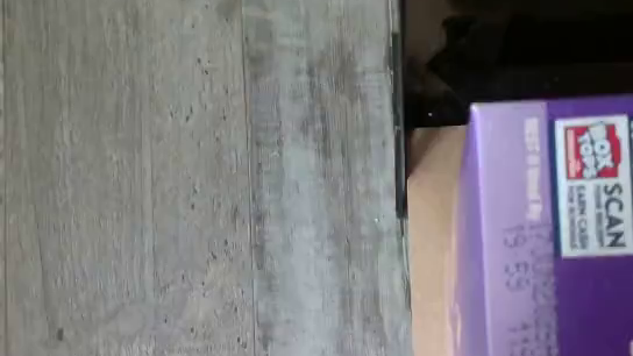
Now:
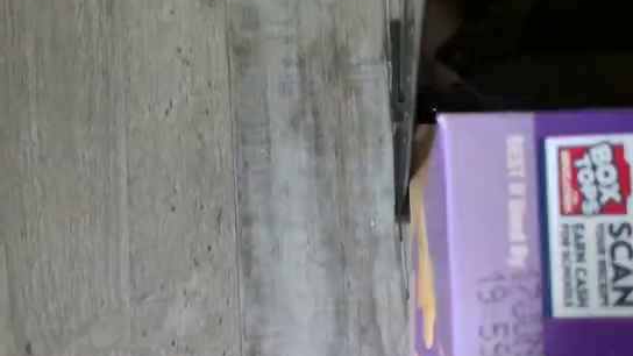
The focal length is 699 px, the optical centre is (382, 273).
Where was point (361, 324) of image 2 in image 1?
[365, 312]
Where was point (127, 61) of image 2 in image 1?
[151, 71]
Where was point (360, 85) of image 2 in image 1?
[364, 92]
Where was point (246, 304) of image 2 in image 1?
[259, 294]
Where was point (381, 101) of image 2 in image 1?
[384, 107]
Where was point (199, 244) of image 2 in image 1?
[216, 239]
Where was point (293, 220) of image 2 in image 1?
[303, 217]
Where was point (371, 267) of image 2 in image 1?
[375, 260]
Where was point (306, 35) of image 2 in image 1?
[315, 46]
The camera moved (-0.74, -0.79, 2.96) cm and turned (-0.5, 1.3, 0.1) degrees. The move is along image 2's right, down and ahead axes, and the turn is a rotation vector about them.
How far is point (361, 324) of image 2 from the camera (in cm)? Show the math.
In image 1: (365, 312)
Lens distortion: small
Without the rotation = (365, 312) rotated by (0.5, -1.3, -0.1) degrees = (349, 306)
Parallax in y = 306 - 324 = -18 px
Pixels from centre = 306 - 273 = 33 px
Depth = (focal length * move down - pixels from centre * move ahead) / parallax = (699 * (-0.79) - 33 * 2.96) / (-18) = (-552.21 - 97.68) / (-18) = -649.89 / (-18) = 36.1 cm
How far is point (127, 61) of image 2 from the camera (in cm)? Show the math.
In image 1: (151, 71)
Lens distortion: small
Without the rotation = (151, 71) rotated by (0.5, -1.3, -0.1) degrees = (132, 63)
Parallax in x = 132 - 127 = 5 px, too small to triangulate
Estimated depth ≈ 37.9 cm
